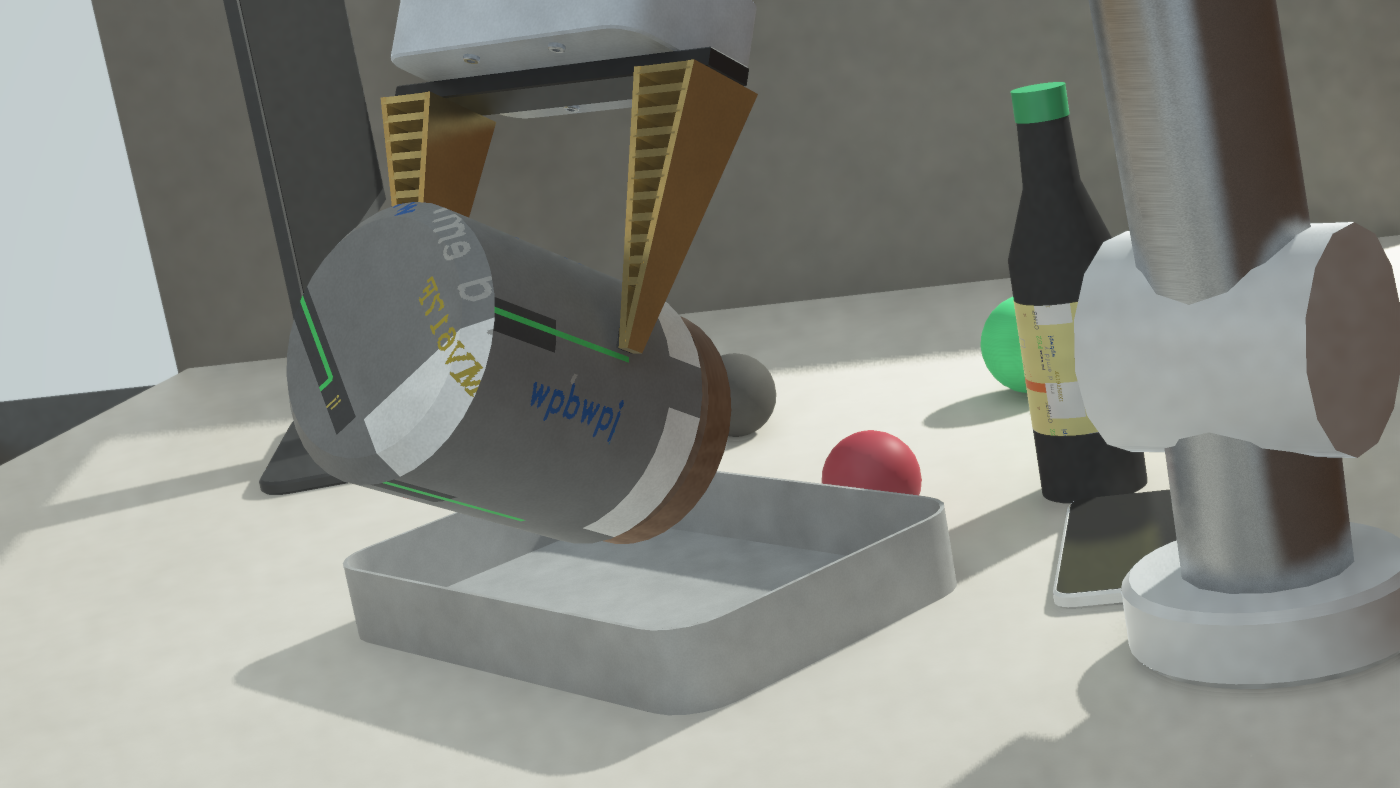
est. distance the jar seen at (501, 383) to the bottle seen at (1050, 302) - 0.71 m
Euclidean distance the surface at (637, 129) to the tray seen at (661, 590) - 0.65 m
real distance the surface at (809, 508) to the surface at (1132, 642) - 0.28 m
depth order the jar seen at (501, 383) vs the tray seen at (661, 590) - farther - The tray
